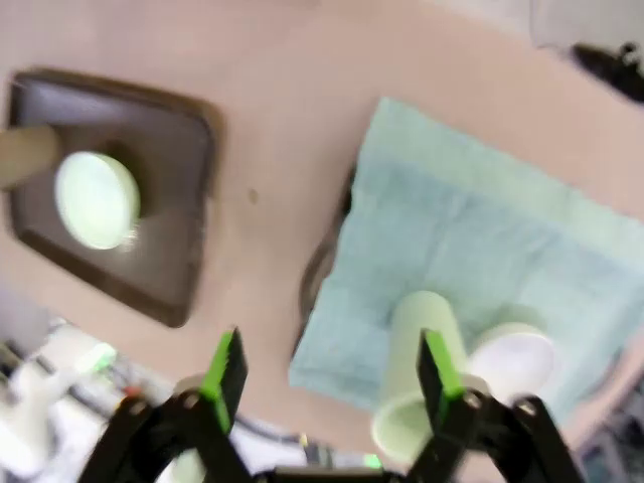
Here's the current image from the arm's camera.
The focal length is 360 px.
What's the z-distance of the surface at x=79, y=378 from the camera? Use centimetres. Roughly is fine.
Somewhere near 67 centimetres.

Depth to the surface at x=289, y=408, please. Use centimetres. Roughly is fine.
It's 51 centimetres away.

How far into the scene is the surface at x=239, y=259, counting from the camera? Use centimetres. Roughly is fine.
Somewhere near 42 centimetres.

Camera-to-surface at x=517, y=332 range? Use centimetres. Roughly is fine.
Maybe 33 centimetres.

